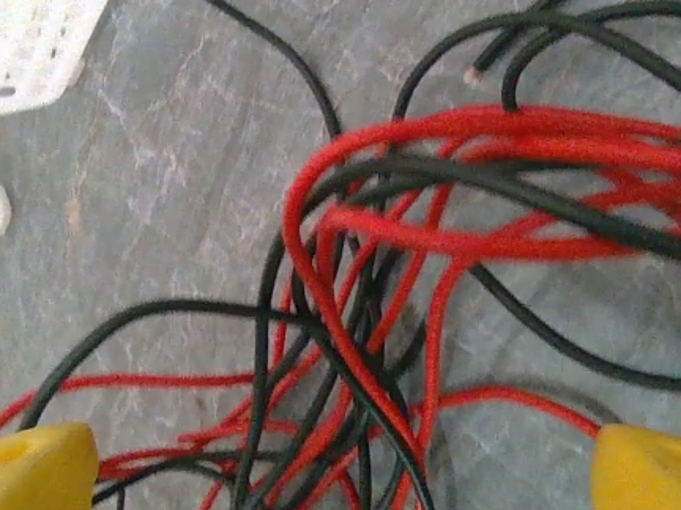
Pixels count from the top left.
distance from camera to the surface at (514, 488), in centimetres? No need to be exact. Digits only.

16

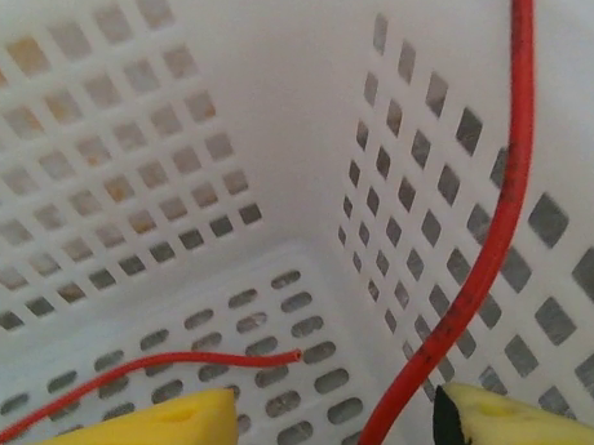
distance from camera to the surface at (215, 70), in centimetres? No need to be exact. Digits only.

13

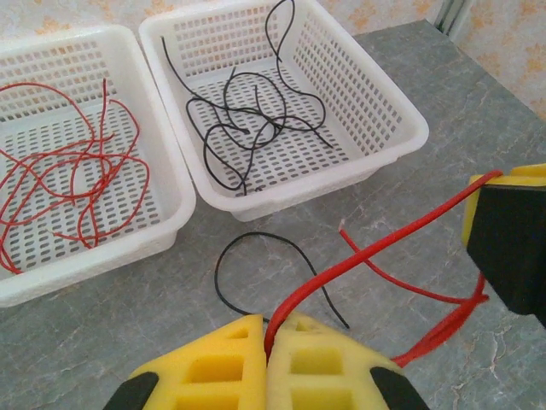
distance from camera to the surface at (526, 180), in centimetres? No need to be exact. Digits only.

14

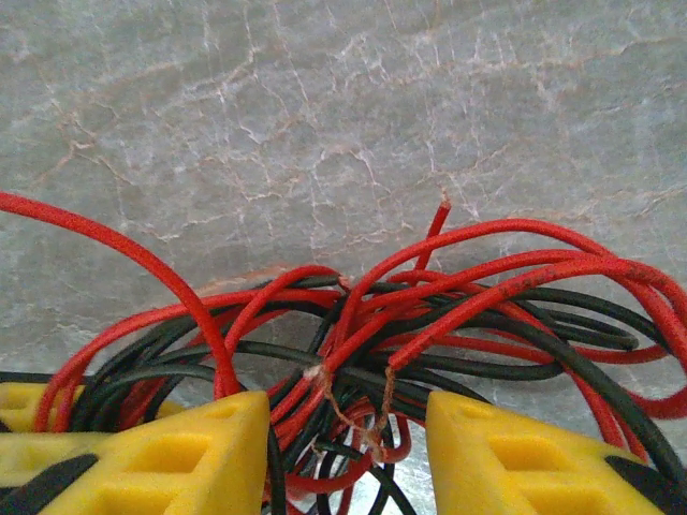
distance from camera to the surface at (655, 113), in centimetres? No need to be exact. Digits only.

14

